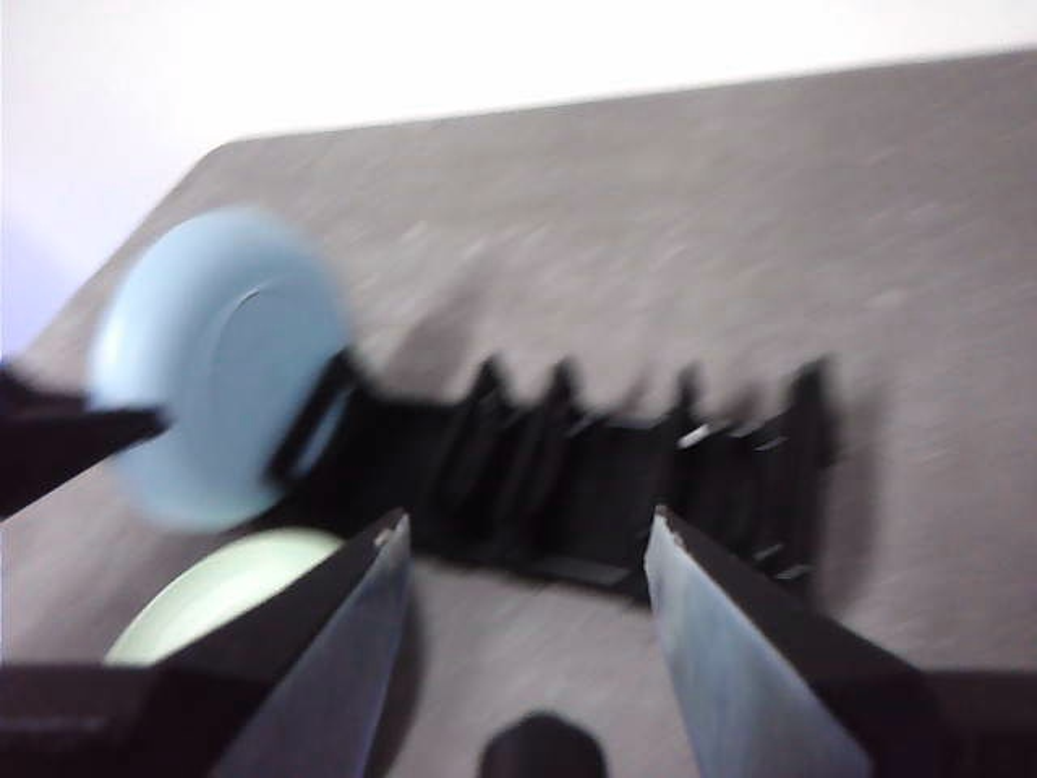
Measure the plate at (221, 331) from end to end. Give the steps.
Actual size ~ 17.4 cm
Edges: (145, 510), (273, 220)
Size in pixels = sqrt((273 - 145)**2 + (510 - 220)**2) = 317 px
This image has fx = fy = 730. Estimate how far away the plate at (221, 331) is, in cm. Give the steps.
Depth = focal length * actual size / size in pixels = 730 * 17.4 / 317 = 40.1 cm
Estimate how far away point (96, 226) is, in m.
1.27
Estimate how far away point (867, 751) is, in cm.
6.5
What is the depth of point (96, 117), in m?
1.03
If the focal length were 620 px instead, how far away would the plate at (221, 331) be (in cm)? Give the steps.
Depth = focal length * actual size / size in pixels = 620 * 17.4 / 317 = 34.0 cm
